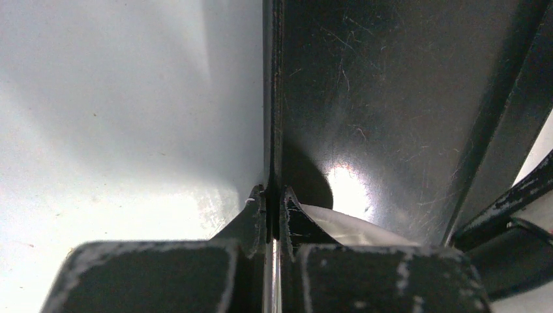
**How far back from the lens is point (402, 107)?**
6.8 in.

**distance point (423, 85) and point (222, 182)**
5.3 in.

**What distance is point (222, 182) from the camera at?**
5.5 in.

